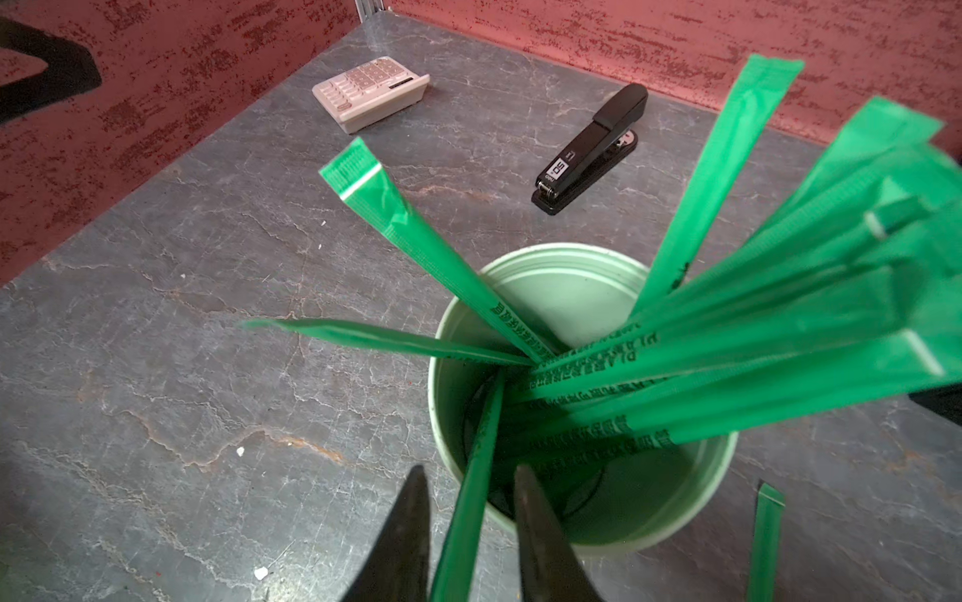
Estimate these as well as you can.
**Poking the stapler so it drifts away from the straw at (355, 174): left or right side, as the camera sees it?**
left

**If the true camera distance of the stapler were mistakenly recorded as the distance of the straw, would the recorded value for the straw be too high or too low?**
too high

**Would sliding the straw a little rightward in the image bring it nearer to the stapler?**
yes

